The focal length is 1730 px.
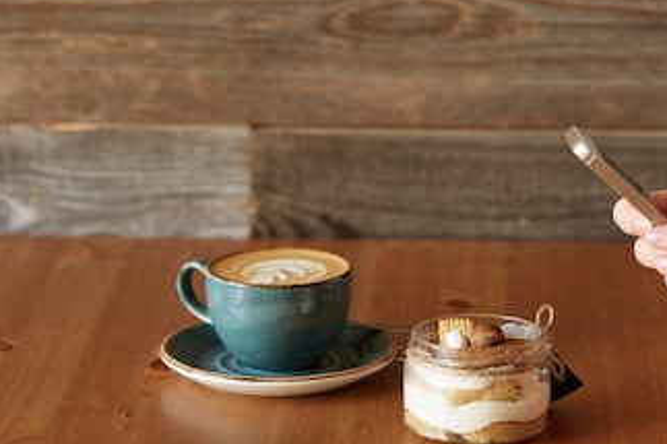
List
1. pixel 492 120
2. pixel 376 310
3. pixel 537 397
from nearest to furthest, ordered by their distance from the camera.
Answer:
pixel 537 397 < pixel 376 310 < pixel 492 120

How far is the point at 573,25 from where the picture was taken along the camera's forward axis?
187 centimetres

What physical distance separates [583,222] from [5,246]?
635 millimetres

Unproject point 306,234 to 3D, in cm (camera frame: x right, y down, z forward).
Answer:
(-3, 1, 197)

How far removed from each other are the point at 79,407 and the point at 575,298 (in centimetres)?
51

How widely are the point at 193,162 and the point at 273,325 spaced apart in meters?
0.64

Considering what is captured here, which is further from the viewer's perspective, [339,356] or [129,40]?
[129,40]

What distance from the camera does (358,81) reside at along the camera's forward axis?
75.2 inches

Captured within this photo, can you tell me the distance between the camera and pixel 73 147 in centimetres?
196

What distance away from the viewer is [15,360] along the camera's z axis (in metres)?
1.45

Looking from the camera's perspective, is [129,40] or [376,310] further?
[129,40]

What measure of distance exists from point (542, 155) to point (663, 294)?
343 millimetres

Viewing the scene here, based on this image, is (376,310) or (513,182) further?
(513,182)

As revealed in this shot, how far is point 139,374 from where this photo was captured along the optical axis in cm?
141

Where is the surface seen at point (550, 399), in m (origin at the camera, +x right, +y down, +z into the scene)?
(0.16, 0.13, 1.29)

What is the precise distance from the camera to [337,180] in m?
1.95

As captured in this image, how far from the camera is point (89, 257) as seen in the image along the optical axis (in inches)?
68.7

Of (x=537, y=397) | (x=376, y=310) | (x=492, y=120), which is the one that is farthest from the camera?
(x=492, y=120)

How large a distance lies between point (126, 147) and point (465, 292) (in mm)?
500

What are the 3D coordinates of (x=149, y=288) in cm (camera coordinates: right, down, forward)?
(-17, 6, 164)

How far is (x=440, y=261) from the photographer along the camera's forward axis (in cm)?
175

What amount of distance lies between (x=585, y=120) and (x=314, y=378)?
0.68m

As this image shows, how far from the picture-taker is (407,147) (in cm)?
193
